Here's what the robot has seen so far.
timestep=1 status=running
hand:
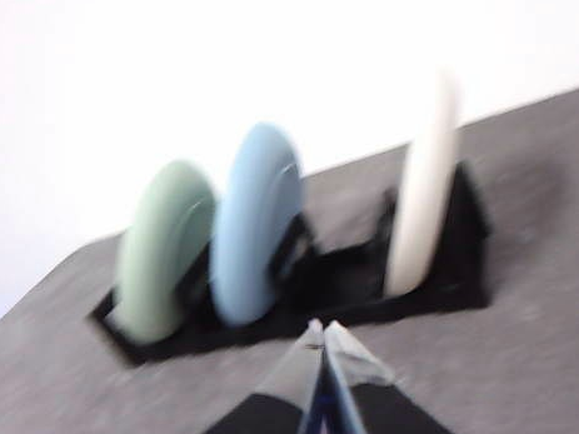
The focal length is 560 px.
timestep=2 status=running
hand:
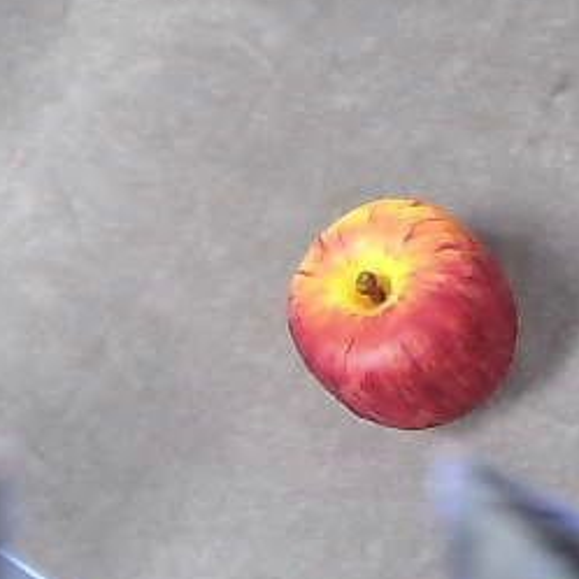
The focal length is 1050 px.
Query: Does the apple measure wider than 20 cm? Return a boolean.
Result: False
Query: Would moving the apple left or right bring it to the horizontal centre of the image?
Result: Left
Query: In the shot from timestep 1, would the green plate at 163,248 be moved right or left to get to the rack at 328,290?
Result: Right
